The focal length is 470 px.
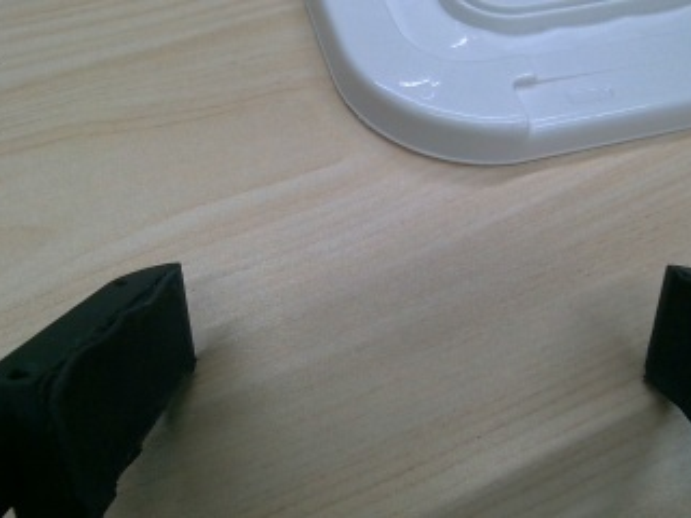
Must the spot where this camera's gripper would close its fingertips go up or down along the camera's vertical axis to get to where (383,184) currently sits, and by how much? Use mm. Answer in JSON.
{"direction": "up", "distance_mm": 26}

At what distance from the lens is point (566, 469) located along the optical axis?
3.38 inches

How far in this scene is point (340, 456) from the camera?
9.0cm

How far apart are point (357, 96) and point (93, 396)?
0.301ft

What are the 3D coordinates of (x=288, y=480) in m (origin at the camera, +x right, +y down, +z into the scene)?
(-0.011, 0.042, 0.089)

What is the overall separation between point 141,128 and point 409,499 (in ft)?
0.37

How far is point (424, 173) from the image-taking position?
0.387 feet

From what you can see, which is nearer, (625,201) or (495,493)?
(495,493)

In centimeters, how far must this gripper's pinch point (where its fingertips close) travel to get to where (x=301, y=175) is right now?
4.1

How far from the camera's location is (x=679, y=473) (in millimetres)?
84

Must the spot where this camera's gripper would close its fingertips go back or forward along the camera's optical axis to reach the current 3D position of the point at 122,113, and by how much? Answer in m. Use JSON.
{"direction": "forward", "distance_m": 0.021}

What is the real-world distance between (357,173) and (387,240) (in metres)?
0.02

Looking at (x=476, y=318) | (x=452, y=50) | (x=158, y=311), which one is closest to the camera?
(x=158, y=311)

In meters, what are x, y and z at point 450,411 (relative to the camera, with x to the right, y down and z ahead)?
(0.021, 0.030, 0.092)

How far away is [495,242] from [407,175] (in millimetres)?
28

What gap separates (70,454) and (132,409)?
12mm

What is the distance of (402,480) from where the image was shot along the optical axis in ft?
0.29

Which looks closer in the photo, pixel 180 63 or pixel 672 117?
pixel 672 117

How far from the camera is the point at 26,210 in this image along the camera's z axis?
12.1cm

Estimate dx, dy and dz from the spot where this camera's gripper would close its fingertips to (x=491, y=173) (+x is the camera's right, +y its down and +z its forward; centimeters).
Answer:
(2.0, -2.9, 0.4)

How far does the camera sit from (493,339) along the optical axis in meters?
0.10

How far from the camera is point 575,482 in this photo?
0.09m

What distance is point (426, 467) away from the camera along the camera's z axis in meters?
0.09

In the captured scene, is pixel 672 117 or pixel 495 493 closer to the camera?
pixel 495 493

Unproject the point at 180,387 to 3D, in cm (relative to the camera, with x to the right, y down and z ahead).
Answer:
(-3.3, 2.6, 9.8)

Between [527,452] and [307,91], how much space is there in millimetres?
106

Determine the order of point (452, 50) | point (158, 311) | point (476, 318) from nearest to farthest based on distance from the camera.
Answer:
point (158, 311)
point (476, 318)
point (452, 50)
